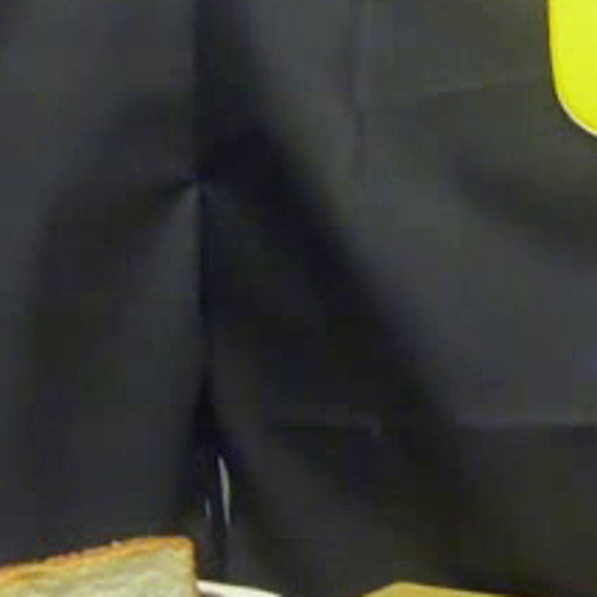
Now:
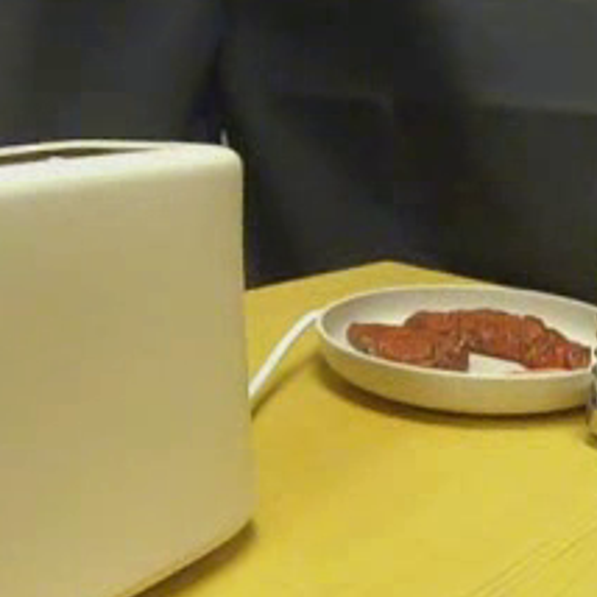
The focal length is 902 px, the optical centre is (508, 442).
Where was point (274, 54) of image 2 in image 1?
[258, 377]
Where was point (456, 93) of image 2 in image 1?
[436, 406]
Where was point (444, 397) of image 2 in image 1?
out of view
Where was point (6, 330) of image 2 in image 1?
out of view
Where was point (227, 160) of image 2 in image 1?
out of view
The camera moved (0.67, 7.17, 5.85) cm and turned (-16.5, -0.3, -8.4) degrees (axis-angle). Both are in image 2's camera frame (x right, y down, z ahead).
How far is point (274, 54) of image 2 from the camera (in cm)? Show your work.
Same point in image 1: (258, 377)
Lens distortion: too large to triangulate
Depth by eye ≈ 83.5 cm
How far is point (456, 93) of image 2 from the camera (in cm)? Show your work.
Same point in image 1: (436, 406)
Lens distortion: too large to triangulate
Depth by eye ≈ 75.8 cm
